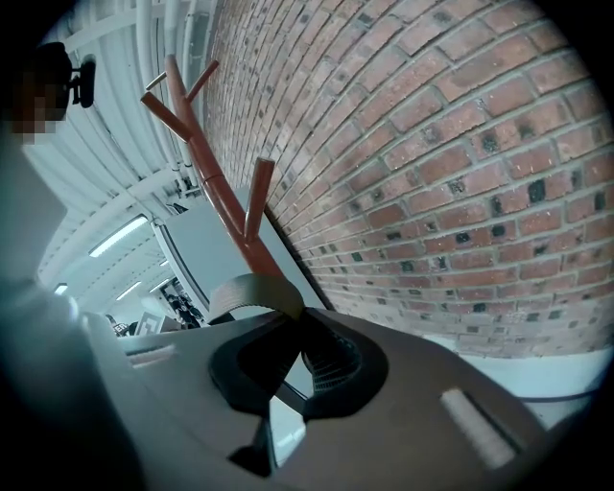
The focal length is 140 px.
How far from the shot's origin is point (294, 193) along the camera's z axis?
1.995ft

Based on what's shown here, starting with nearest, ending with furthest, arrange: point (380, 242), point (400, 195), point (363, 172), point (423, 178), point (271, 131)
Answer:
point (423, 178)
point (400, 195)
point (363, 172)
point (380, 242)
point (271, 131)

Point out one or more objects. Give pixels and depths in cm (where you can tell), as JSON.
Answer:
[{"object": "rack", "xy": [225, 206], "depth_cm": 15.6}, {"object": "strap", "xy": [250, 291]}]

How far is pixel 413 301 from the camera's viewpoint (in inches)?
16.46

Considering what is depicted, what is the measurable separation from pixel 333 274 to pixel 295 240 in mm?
289

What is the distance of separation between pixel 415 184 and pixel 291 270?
710mm

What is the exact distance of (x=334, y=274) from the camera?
0.721 metres

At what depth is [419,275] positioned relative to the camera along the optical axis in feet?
1.183

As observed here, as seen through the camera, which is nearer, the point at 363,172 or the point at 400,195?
the point at 400,195

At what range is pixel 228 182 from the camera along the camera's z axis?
4.093 ft

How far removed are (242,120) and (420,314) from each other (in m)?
1.180

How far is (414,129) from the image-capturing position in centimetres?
20.2

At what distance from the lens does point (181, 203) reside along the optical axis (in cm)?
208.7

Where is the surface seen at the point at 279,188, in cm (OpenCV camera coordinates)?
(-13.0, -25.4, 67.1)

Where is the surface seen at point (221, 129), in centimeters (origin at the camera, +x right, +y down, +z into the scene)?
(-62.4, -81.2, 81.0)

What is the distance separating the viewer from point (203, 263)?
0.594m

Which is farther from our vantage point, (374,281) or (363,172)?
(374,281)

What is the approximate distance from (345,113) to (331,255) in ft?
1.742
